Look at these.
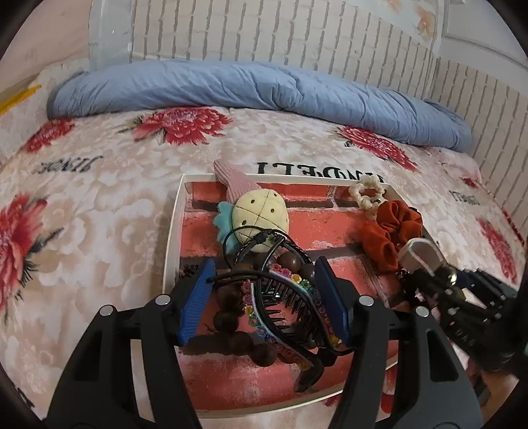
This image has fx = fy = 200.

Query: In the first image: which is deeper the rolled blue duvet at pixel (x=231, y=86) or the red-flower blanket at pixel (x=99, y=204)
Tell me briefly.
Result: The rolled blue duvet.
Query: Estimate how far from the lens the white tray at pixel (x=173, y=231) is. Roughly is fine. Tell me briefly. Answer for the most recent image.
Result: It's 17 centimetres away.
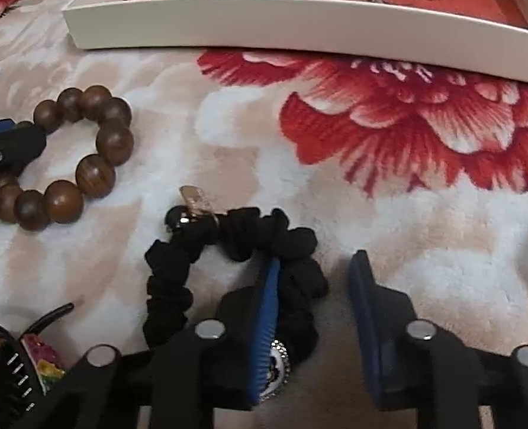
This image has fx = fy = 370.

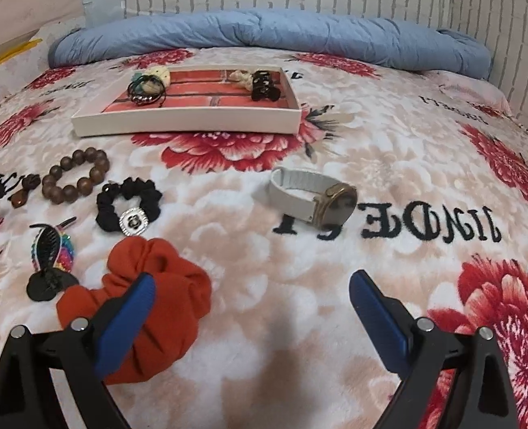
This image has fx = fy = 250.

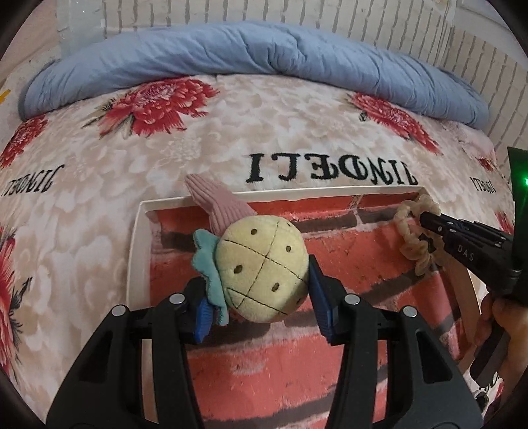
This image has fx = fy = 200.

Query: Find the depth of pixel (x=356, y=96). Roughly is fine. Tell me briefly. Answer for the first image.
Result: Estimated at 60 centimetres.
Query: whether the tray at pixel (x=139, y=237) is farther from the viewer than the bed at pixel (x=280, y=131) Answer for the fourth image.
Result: No.
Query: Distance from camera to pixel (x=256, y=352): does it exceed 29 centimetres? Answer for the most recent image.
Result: No.
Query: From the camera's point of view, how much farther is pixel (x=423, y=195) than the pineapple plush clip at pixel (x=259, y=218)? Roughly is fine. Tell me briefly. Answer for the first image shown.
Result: 17 centimetres, approximately.
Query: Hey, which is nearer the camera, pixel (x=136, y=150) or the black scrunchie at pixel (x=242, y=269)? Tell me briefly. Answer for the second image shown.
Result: The black scrunchie at pixel (x=242, y=269) is nearer.
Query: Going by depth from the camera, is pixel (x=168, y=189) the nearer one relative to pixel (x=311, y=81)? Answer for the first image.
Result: Yes.
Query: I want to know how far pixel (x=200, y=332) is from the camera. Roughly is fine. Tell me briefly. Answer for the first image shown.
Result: Maybe 13 centimetres.
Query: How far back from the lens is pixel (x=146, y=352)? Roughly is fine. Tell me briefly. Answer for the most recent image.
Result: That's 9 centimetres.
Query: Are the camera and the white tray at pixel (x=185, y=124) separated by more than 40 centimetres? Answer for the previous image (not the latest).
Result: No.
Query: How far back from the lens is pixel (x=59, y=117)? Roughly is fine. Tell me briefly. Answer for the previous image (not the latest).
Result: 35 centimetres or so.
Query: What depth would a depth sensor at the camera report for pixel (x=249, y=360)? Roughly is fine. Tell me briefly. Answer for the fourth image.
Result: It's roughly 12 centimetres from the lens.
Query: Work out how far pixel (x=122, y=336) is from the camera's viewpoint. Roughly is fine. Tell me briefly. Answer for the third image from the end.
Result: Around 12 centimetres.
